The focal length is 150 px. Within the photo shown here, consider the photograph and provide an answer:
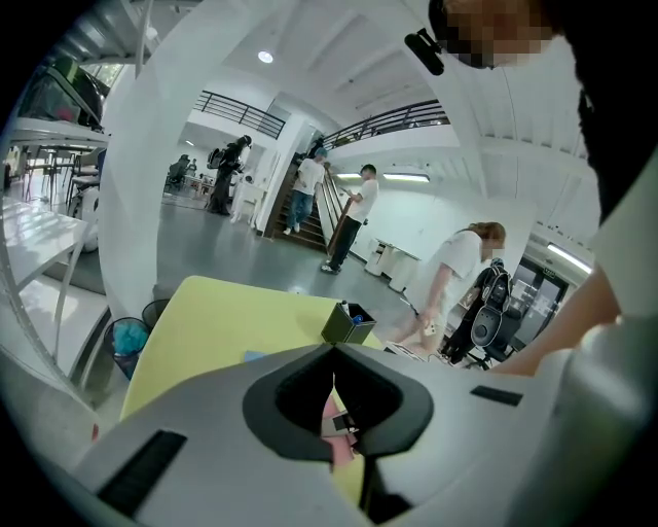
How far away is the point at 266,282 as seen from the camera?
1265mm

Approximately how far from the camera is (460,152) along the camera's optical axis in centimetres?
145.0

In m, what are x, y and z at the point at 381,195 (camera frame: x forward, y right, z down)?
(3.630, 1.270, -1.810)

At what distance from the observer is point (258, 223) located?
2311 millimetres

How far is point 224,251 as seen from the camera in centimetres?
138.6

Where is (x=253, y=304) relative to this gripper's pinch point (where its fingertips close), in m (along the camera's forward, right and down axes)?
(0.302, -0.231, 0.053)

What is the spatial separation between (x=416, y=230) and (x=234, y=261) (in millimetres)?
3179

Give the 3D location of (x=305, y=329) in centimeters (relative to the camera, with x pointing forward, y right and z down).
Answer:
(41.6, -7.2, 17.7)

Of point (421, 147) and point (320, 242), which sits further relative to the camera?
point (320, 242)

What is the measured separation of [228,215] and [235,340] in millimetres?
3137

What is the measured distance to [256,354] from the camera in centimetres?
27.1

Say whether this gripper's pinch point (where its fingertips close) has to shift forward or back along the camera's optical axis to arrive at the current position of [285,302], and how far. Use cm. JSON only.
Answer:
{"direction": "forward", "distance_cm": 37.6}

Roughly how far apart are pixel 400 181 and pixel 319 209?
2.085 metres

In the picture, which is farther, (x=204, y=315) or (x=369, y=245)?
(x=369, y=245)

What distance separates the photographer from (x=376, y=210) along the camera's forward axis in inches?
146.08

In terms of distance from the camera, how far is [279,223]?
8.502ft

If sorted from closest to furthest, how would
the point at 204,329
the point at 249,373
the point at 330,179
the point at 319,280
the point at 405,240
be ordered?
the point at 249,373, the point at 204,329, the point at 319,280, the point at 405,240, the point at 330,179

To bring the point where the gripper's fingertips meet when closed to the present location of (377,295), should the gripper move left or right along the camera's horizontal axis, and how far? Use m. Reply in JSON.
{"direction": "right", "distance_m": 0.652}

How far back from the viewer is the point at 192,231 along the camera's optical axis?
56.69 inches

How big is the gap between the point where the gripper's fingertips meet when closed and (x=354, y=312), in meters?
0.339

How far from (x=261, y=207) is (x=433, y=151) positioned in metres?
2.829

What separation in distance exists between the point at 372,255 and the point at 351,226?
1319mm

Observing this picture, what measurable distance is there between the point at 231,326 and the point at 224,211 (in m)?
3.084

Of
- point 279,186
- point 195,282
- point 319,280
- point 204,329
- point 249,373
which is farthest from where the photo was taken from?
point 279,186

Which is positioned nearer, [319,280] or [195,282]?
[195,282]

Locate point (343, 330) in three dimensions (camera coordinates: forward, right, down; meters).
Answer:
(0.365, 0.030, 0.157)

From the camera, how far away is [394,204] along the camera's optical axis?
3.358 metres
